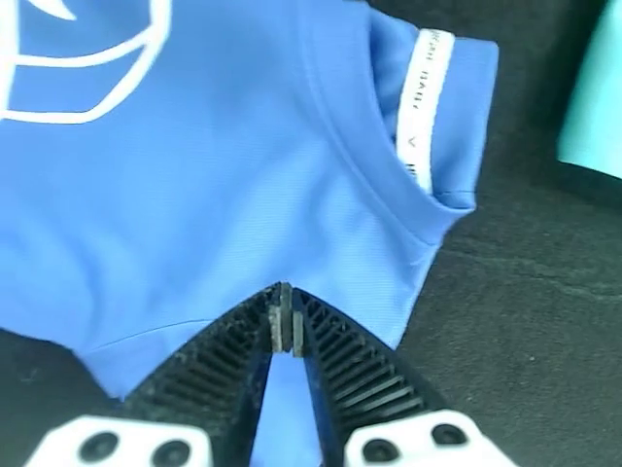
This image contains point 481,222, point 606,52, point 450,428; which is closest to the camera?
point 450,428

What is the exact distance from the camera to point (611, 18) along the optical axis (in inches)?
5.87

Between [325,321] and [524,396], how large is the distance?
0.546ft

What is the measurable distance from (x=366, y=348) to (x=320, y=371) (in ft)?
0.043

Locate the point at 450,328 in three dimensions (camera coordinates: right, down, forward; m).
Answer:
(0.069, 0.049, 0.213)

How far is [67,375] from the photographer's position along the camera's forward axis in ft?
0.749

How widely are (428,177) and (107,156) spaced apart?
4.84 inches

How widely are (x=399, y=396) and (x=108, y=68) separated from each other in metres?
0.157

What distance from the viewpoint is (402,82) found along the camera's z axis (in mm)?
152

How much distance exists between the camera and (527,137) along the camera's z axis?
181 mm

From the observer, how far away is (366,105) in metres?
0.152

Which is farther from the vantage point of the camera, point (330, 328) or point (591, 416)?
point (591, 416)

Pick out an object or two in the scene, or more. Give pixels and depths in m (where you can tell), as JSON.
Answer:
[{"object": "collar", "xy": [420, 116], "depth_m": 0.153}, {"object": "blue shirt", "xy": [224, 196]}]

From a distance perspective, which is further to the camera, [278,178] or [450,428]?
[278,178]

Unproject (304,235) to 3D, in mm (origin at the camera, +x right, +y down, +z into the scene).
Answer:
(-1, 4, 177)

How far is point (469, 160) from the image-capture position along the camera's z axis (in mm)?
155

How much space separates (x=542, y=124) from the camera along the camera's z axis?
0.179 meters

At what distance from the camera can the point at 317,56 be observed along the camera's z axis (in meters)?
0.152
